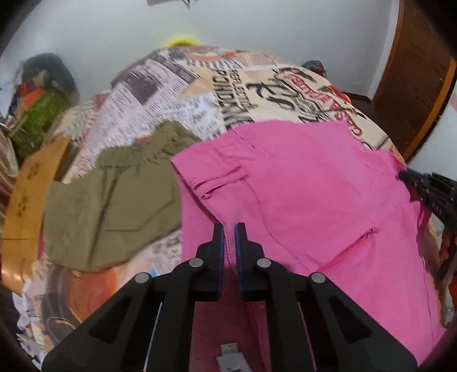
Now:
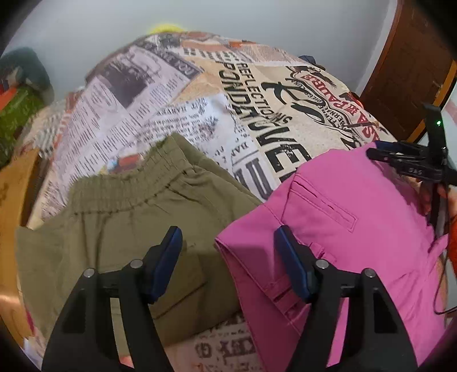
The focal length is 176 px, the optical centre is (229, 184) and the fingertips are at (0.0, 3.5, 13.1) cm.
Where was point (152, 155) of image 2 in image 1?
[156, 132]
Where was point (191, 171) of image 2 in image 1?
[177, 138]
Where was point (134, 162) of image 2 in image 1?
[146, 140]
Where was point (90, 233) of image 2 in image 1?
[108, 179]
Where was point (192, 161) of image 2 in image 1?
[180, 134]
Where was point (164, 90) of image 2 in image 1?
[170, 92]
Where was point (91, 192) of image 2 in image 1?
[113, 155]
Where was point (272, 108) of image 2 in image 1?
[252, 102]
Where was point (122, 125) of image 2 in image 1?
[139, 116]
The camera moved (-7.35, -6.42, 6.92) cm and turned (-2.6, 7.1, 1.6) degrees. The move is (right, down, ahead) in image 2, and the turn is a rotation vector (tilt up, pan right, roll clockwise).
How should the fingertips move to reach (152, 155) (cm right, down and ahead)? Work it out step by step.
In image 1: (156, 132)
Lens distortion: too large to triangulate
Depth by eye ~ 17.8 cm
Right of the camera ~ -8.4 cm
Down from the camera ~ -3.2 cm
From the fingertips = (right, down, depth) - fingertips = (-8.4, -3.2, 17.8) - (0.0, 3.5, 13.1) = (-8.4, -6.7, 4.7) cm
If I closed now, would that point be between the fingertips? no
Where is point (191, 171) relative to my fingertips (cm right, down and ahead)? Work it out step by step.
In image 1: (177, 138)
Lens distortion: too large to triangulate
Depth by eye ~ 16.5 cm
Right of the camera = (x - centre x) * depth / focal length = (191 - 229) * 16.5 / 176 = -3.6 cm
Down from the camera = (y - centre y) * depth / focal length = (171 - 184) * 16.5 / 176 = -1.2 cm
From the fingertips = (right, down, depth) - fingertips = (-3.6, -1.2, 16.5) - (0.0, 3.5, 13.1) = (-3.6, -4.7, 3.4) cm
If I closed now, would that point be between the fingertips? no
